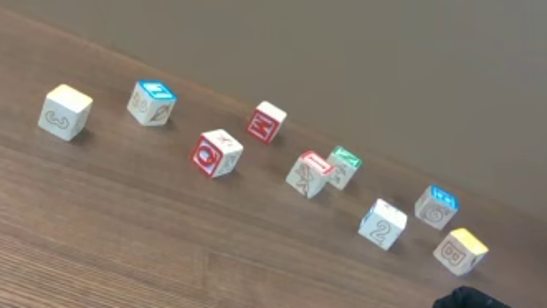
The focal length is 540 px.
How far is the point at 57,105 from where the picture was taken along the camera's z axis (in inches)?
15.63

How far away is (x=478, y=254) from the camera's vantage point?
527mm

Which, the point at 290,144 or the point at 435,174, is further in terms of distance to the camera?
the point at 435,174

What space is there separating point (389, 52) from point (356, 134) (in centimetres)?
10.9

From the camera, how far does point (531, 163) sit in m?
0.719

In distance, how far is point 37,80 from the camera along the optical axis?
461mm

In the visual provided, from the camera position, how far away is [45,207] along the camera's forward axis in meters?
0.340

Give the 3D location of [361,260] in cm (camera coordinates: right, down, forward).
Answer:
(7.2, 9.0, 47.8)

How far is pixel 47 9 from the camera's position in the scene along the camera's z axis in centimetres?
55.9

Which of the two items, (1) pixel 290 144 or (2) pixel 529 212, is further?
(2) pixel 529 212

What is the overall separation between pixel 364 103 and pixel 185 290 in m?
0.380

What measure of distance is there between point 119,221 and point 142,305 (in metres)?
0.072

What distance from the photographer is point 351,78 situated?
638mm

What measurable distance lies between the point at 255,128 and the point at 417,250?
198mm

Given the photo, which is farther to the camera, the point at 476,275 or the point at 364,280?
the point at 476,275

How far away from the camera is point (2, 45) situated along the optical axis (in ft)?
1.571

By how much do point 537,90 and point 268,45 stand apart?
317mm

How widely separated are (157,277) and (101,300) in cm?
4.6

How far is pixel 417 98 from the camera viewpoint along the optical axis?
66.0 centimetres

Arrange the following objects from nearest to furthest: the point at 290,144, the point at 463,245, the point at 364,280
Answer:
1. the point at 364,280
2. the point at 463,245
3. the point at 290,144

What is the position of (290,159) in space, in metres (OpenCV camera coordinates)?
(0.014, 0.005, 0.567)

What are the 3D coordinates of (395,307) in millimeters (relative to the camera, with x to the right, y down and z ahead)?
(93, 119, 445)

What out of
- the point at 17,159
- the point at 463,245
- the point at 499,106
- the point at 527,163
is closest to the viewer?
the point at 17,159
